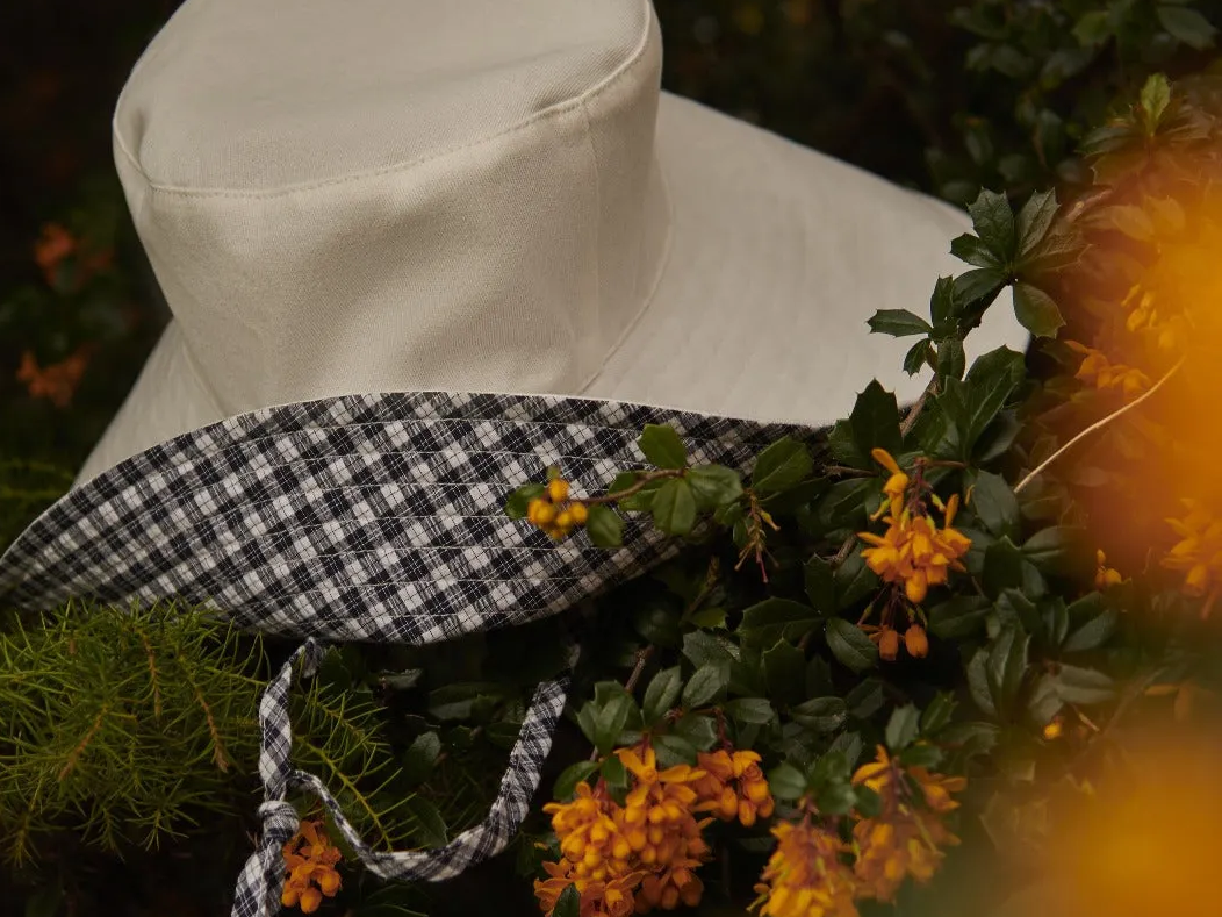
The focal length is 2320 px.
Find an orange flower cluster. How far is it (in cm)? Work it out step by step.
Pixel: (646, 835)
Edge pixels: (540, 904), (757, 763)
Size in pixels = sqrt((757 - 540)^2 + (904 - 763)^2) = 259 px
Physical size ≈ 7.8 cm
Distance from the camera = focal length * physical size / size in pixels = 2320 * 7.8 / 259 = 69.9 cm
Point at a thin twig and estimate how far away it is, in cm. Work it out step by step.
Pixel: (1097, 428)
Edge pixels: (1014, 486), (1181, 366)
Size in pixels = sqrt((1181 - 1014)^2 + (486 - 366)^2) = 206 px
Physical size ≈ 6.1 cm
Distance from the camera = focal length * physical size / size in pixels = 2320 * 6.1 / 206 = 68.7 cm
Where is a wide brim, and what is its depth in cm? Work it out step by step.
Pixel: (713, 295)
Edge pixels: (86, 463), (964, 226)
Size in pixels = sqrt((964 - 86)^2 + (463 - 226)^2) = 909 px
Physical size ≈ 33.3 cm
Distance from the camera = focal length * physical size / size in pixels = 2320 * 33.3 / 909 = 85.0 cm
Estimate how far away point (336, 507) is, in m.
0.75
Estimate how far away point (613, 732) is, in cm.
69.6
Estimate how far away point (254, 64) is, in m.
0.80
